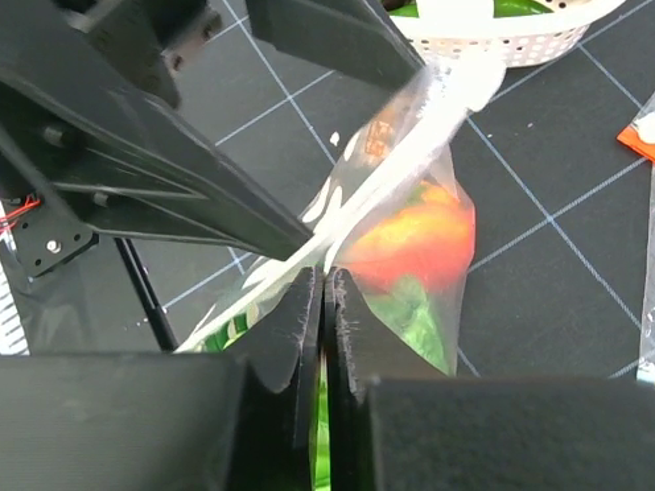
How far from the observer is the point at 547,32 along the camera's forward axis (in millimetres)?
318

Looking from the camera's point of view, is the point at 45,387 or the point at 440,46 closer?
the point at 45,387

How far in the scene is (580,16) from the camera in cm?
31.2

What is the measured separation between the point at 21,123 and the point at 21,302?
0.371m

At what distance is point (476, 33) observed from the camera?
1.071ft

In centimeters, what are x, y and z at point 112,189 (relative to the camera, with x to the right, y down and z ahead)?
(-6.2, -1.6, 14.8)

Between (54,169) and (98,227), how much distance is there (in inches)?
1.12

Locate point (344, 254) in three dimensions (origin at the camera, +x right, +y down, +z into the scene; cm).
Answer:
(0.5, 0.2, 15.3)

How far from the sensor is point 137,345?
410 mm

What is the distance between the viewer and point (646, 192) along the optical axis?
1.181 ft

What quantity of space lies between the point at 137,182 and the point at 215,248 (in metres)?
0.276

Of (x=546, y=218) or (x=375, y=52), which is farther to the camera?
(x=546, y=218)

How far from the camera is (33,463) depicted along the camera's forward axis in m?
0.031

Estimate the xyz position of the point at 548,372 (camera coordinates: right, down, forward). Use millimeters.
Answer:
(147, 85, 345)

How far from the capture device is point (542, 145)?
1.262ft

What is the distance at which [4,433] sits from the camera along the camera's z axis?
0.032m

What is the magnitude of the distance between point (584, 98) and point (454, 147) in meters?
0.105

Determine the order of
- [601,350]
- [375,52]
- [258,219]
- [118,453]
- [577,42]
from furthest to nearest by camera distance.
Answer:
[577,42] > [601,350] > [375,52] > [258,219] > [118,453]

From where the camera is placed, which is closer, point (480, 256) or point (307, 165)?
point (480, 256)

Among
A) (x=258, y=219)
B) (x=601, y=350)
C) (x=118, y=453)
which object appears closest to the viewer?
(x=118, y=453)

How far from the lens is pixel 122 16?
14.7 cm

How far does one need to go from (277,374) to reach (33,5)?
0.306 ft
